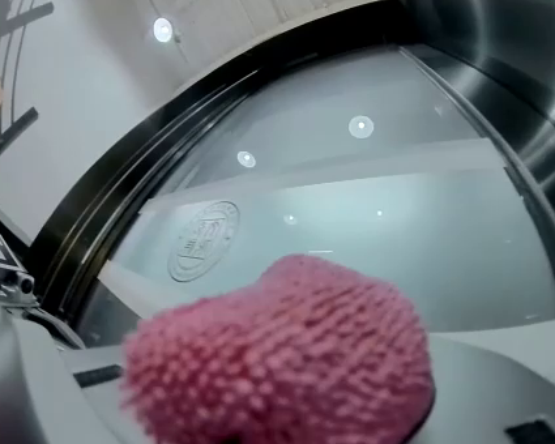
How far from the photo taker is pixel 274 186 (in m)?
0.240

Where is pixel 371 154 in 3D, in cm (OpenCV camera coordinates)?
(9.8, -7.2, 18.6)

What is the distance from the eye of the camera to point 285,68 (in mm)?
981

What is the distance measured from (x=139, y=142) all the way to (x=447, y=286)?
5.901ft

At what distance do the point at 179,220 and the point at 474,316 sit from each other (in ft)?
1.242

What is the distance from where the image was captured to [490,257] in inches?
2.93

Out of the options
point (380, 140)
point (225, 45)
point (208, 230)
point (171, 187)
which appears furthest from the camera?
point (225, 45)

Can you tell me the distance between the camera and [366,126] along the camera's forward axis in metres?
0.240

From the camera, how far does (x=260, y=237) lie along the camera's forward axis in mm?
198

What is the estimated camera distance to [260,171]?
0.943ft

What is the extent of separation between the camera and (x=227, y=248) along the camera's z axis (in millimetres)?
215

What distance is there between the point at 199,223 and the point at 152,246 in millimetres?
124

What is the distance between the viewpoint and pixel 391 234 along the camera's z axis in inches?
4.82

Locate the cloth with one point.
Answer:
(287, 383)

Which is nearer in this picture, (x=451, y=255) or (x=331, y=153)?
(x=451, y=255)

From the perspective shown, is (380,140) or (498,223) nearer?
(498,223)

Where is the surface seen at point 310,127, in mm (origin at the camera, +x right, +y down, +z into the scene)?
(53, -165, 317)

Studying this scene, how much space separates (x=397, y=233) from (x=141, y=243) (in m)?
0.428
